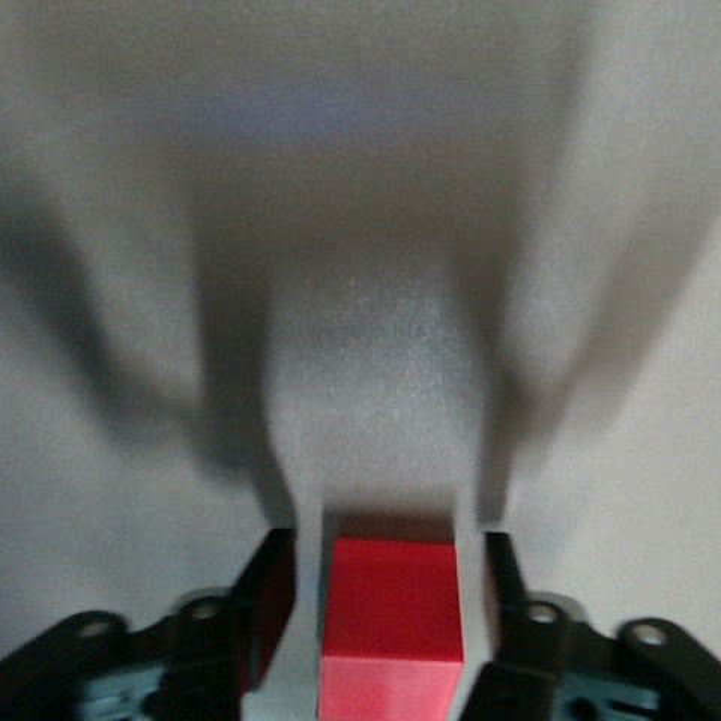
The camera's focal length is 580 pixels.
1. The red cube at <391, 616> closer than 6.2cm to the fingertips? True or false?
True.
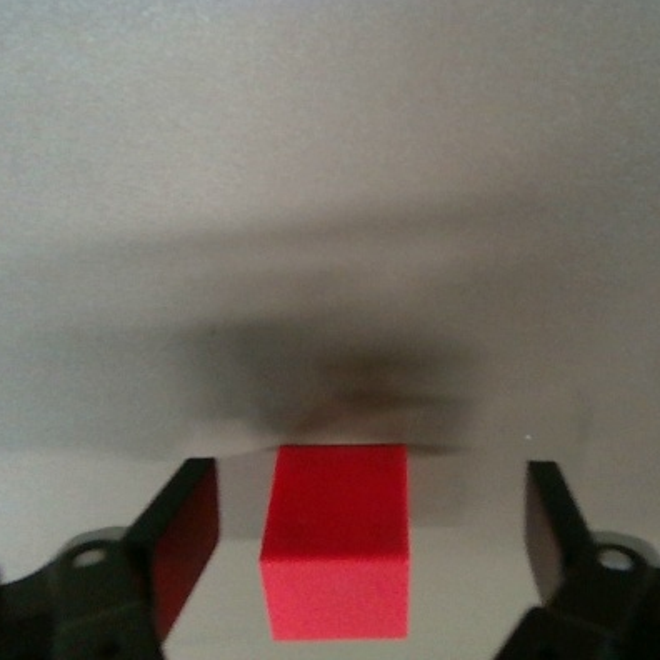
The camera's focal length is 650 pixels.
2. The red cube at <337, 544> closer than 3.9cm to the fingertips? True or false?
True.
